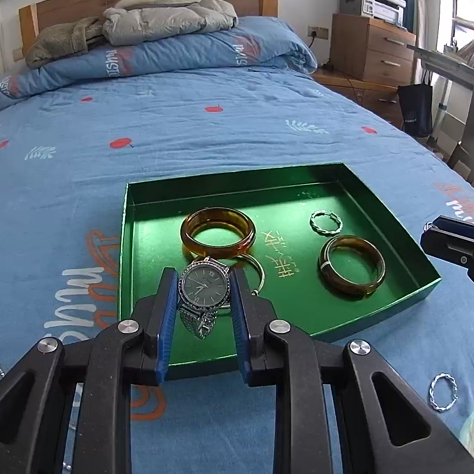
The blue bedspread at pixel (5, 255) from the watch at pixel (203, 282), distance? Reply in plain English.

approx 289 millimeters

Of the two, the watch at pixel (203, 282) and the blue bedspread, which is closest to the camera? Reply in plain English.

The watch, I think.

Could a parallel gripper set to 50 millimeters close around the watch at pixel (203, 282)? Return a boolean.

true

